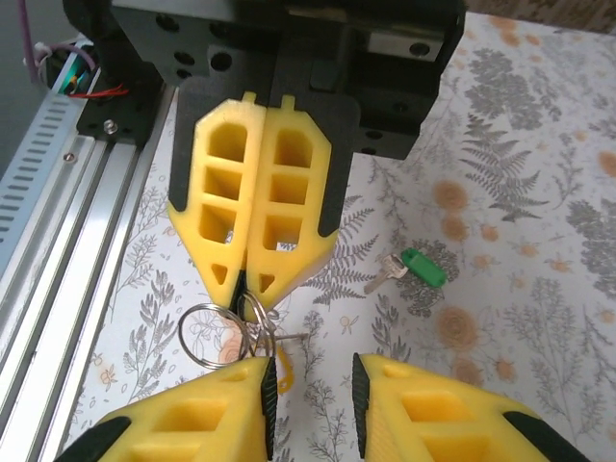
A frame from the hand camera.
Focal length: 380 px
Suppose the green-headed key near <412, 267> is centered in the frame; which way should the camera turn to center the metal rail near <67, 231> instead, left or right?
left
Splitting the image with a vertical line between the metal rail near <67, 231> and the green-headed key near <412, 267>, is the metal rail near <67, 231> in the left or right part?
left
